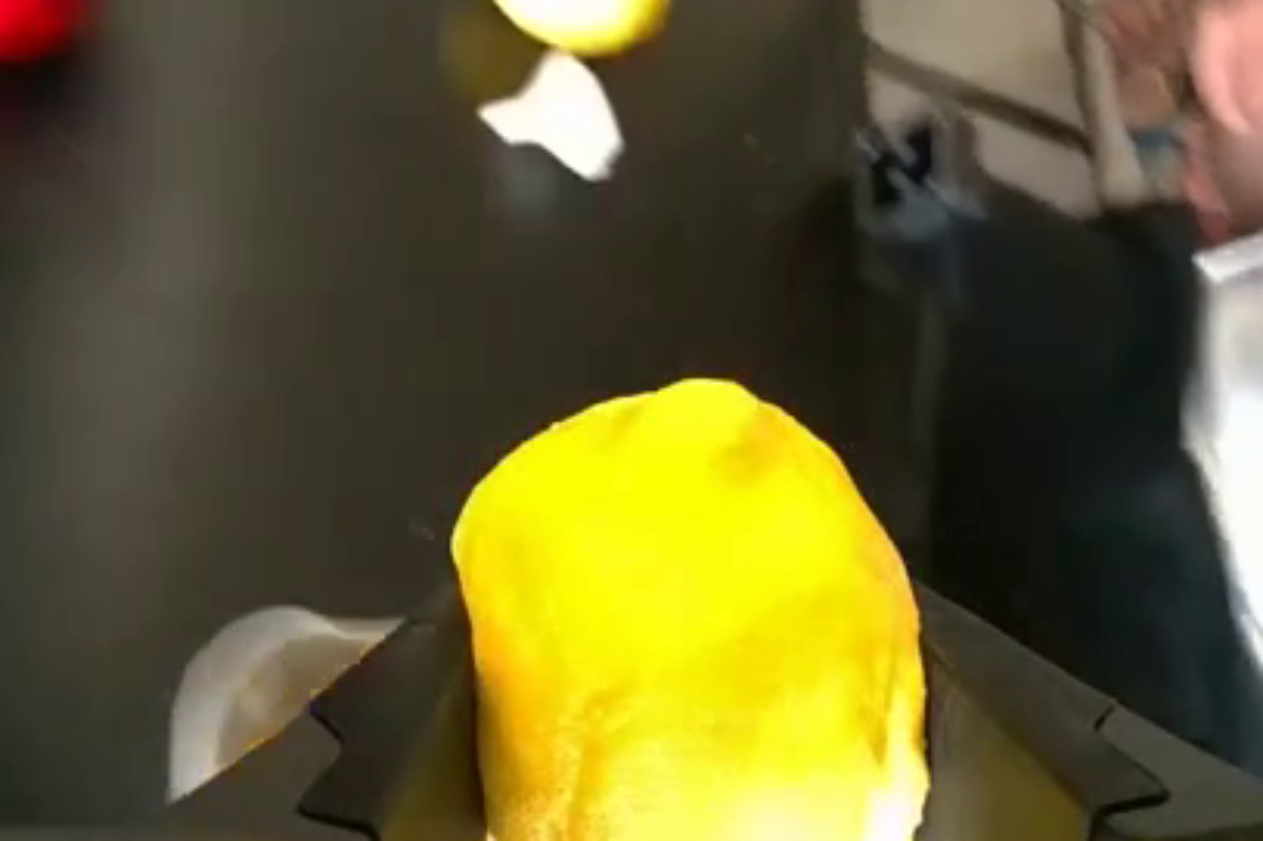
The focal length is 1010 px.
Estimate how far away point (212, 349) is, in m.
0.297
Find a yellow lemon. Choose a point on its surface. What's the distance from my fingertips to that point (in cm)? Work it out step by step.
Where the fingertips would meet: at (683, 637), depth ≈ 11.0 cm
Yellow lemon: at (696, 684), depth ≈ 7.9 cm
Forward = object depth - fingertip depth = 7.9 - 11.0 = -3.1 cm
Right of the fingertips ≈ -0.2 cm
Down from the fingertips ≈ -0.2 cm
Straight-line distance = √(forward² + right² + down²) = √((-3.1)² + (-0.2)² + (-0.2)²) = 3.1 cm
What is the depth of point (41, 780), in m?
0.249
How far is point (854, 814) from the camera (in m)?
0.080
